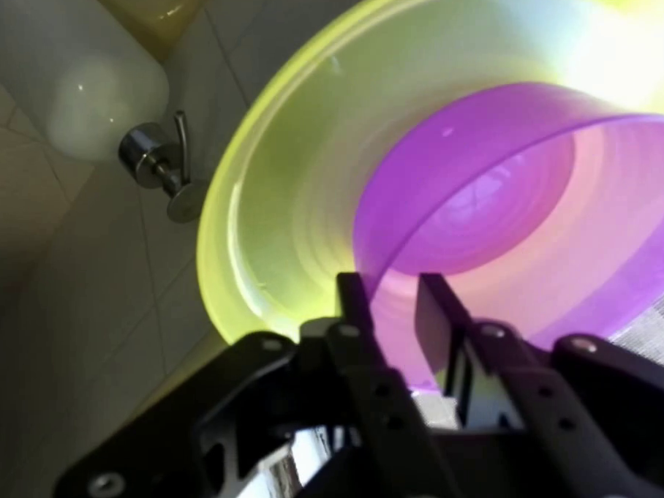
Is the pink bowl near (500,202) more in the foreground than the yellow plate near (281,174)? no
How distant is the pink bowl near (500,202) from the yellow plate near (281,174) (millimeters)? 87 mm
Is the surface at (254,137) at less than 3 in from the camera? no
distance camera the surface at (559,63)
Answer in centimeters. 17.4 cm
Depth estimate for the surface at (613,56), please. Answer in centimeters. 17.3 cm
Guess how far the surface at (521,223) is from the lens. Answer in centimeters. 21.5 cm
